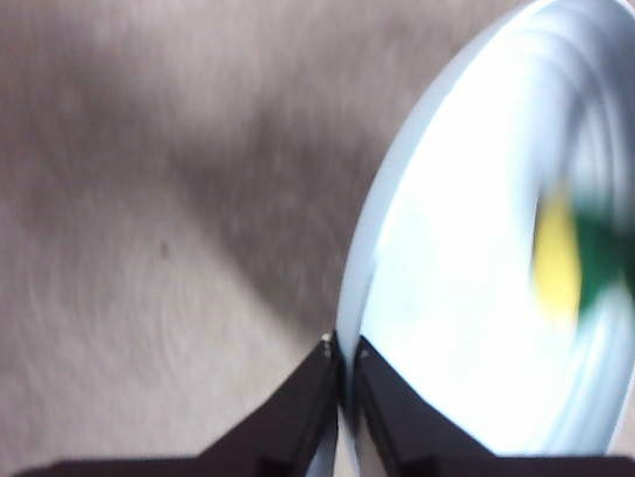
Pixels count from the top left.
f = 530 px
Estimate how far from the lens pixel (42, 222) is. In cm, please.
23.5 centimetres
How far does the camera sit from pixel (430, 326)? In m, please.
0.159 metres
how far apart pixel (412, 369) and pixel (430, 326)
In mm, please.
14 millimetres
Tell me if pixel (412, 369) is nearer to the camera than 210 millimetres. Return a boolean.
true
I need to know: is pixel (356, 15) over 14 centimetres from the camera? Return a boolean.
true
